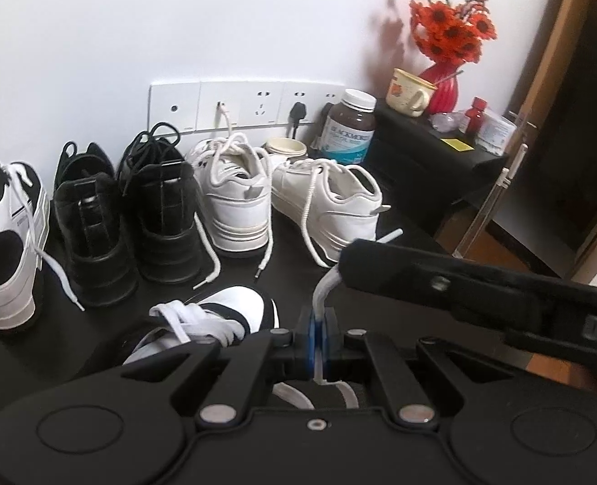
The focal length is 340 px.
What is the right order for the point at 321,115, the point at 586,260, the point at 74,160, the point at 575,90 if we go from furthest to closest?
the point at 575,90
the point at 586,260
the point at 321,115
the point at 74,160

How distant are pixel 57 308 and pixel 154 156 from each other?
0.713ft

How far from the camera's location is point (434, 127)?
65.3 centimetres

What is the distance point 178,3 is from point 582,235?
11.308ft

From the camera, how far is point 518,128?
4.236ft

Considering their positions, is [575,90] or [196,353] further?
[575,90]

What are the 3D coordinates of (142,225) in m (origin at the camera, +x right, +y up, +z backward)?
(-0.179, 0.018, -0.361)

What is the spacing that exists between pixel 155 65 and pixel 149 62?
0.039ft

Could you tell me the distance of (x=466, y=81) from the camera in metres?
0.977

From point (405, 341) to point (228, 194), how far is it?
289 mm

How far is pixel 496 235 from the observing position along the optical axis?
239.4 centimetres

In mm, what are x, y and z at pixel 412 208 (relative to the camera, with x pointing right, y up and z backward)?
(233, 68, -666)

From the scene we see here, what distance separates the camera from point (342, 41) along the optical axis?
2.048 feet

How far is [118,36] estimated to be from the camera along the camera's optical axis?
381 millimetres

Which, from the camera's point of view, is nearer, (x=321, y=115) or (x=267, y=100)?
(x=267, y=100)

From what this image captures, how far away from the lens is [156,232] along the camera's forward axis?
360 mm

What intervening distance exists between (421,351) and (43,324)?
391 mm

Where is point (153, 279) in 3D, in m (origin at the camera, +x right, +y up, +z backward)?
(-0.176, -0.045, -0.383)

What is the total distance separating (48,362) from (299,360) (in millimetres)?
325

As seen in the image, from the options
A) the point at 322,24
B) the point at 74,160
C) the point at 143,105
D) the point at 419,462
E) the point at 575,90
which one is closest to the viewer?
the point at 419,462

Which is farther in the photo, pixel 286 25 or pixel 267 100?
pixel 267 100

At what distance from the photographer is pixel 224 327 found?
9.08 inches

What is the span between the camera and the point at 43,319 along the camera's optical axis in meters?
0.299
